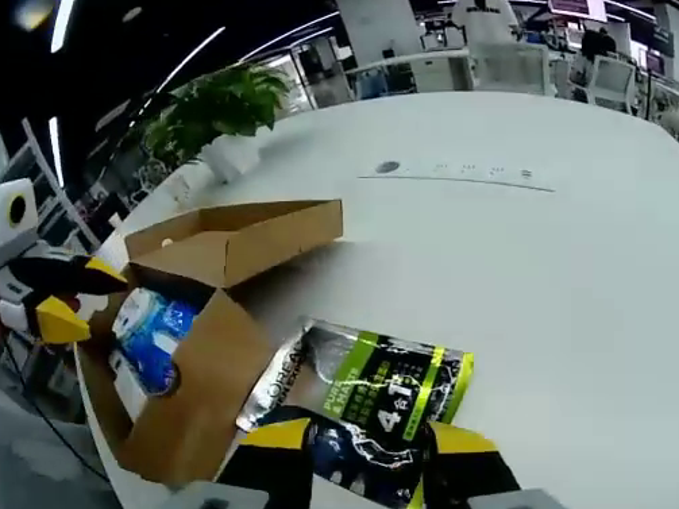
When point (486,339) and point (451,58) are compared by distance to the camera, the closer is point (486,339).
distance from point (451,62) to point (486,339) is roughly 314 centimeters
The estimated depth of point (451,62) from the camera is 230 centimeters.
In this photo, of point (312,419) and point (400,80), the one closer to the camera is point (312,419).
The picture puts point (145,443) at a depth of 13 centimeters.
